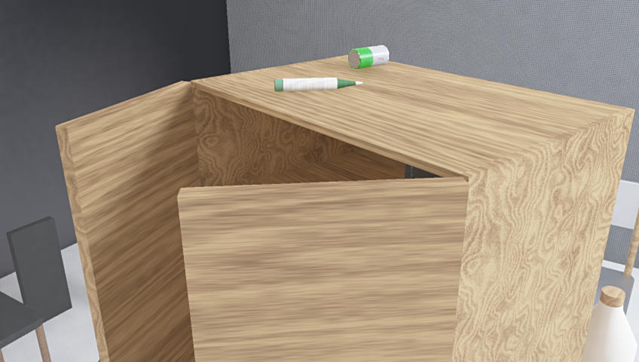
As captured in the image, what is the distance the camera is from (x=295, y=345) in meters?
0.43

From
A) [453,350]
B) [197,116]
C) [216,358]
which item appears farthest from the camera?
[197,116]

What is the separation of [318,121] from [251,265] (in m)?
0.18

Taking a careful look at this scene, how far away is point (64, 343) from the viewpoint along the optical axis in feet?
8.63

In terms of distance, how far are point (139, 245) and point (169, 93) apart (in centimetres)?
17.5

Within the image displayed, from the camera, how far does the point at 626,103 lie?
2.97 meters

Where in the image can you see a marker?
(312, 84)

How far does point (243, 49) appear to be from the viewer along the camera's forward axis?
424.7 cm

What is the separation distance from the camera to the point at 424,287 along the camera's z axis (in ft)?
1.38

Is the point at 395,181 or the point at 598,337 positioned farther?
the point at 598,337

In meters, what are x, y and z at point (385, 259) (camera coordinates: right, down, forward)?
(0.047, 0.056, 0.408)

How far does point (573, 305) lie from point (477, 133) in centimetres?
24.7

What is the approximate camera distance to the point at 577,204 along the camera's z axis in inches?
21.15

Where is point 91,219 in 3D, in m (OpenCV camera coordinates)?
(-0.225, 0.038, 0.563)

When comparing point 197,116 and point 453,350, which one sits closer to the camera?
point 453,350

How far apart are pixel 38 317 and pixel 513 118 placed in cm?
200.9

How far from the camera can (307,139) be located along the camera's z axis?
2.727ft

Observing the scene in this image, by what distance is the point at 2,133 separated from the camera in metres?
2.99
